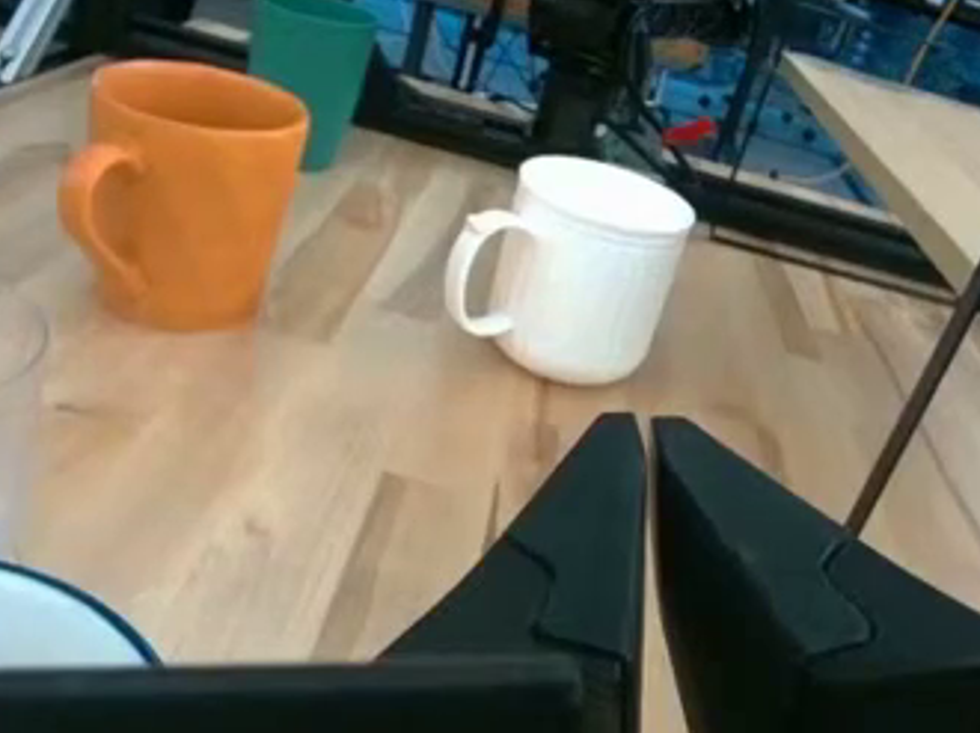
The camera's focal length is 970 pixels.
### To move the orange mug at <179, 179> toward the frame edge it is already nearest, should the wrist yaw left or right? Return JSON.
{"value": "right"}

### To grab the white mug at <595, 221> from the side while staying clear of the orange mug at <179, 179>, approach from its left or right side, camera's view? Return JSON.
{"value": "right"}

